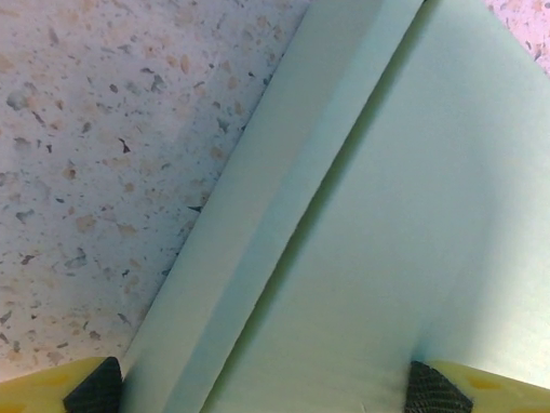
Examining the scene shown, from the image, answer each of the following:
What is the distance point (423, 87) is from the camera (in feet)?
0.24

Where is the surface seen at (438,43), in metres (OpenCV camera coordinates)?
(0.027, -0.027, 0.072)

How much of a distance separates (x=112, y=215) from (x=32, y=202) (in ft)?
0.05

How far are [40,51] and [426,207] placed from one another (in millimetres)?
80

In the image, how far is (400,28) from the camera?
6.9 centimetres

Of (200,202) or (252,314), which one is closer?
(252,314)

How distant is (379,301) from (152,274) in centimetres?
5.3

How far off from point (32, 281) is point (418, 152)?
84 millimetres

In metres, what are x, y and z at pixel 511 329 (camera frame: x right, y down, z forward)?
(0.054, 0.028, 0.097)

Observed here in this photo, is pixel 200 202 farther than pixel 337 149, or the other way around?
pixel 200 202

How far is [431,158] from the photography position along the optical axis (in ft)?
0.25

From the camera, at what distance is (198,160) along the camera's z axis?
0.10 m

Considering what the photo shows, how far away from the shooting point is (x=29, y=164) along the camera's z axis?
0.09 m

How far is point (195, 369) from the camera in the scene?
67mm

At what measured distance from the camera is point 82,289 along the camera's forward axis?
9.4cm

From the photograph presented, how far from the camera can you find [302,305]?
0.07 m

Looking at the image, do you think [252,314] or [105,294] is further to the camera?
[105,294]

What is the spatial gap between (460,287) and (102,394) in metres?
0.08

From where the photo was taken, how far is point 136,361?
0.294ft

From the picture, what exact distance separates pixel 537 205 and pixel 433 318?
33 mm

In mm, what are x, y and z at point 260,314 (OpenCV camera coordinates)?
(-2, 18, 71)
